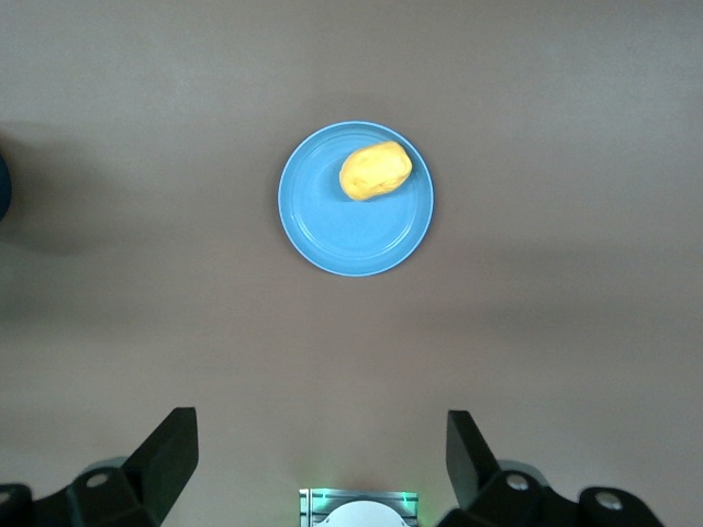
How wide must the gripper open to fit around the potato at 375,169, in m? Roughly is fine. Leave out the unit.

0.06

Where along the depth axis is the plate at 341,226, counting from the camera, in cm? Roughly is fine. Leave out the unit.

57

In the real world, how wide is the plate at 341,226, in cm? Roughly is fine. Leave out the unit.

20

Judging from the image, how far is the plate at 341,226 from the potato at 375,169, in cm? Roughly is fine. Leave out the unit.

10

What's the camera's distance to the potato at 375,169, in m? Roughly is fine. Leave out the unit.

0.51

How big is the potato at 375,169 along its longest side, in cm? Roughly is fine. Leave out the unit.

9

